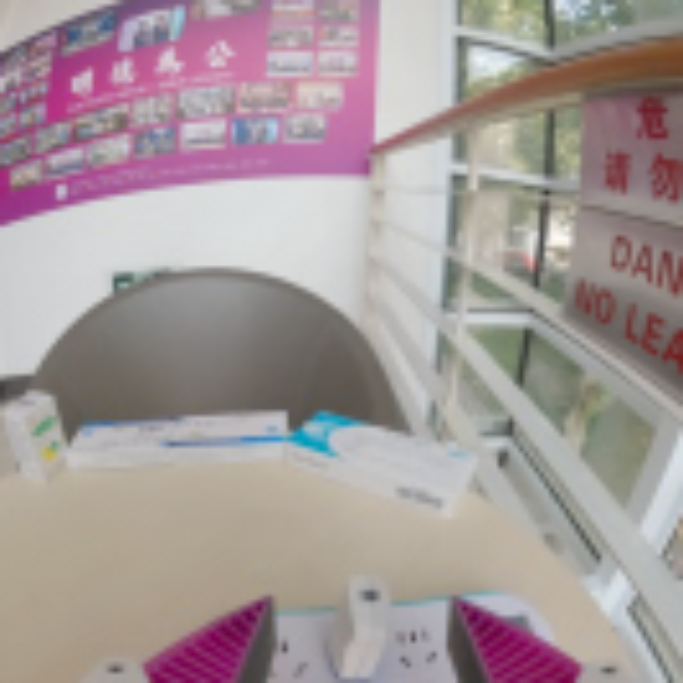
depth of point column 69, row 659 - 0.18 metres
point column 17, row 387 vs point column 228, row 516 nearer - point column 228, row 516
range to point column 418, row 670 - 0.17 metres
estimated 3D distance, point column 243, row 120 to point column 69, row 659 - 2.14 metres
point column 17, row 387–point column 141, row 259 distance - 1.15 metres
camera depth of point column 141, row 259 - 2.08 metres
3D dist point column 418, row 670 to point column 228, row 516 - 0.20 metres
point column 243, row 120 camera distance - 1.90 metres
